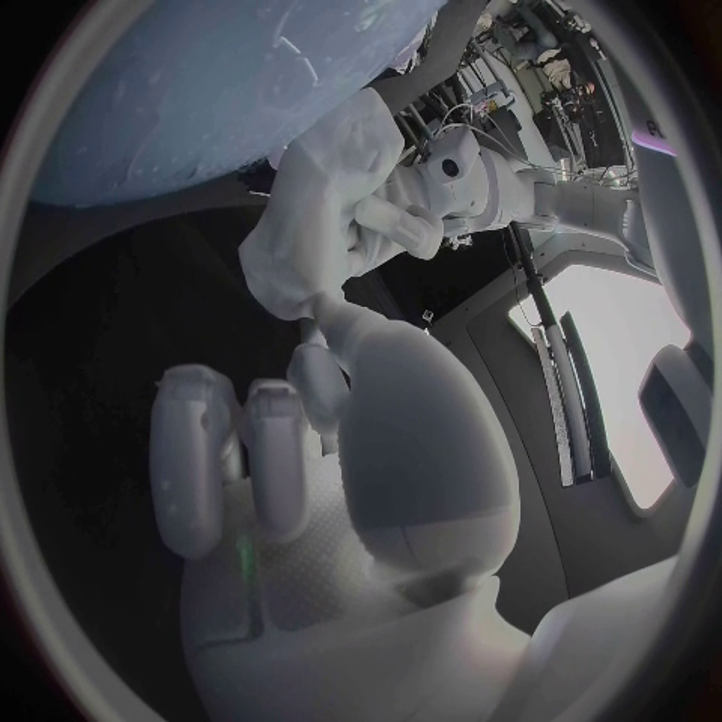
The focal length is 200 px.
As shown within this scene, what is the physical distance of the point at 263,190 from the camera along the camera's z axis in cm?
33.0

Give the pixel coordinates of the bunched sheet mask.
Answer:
(337, 197)
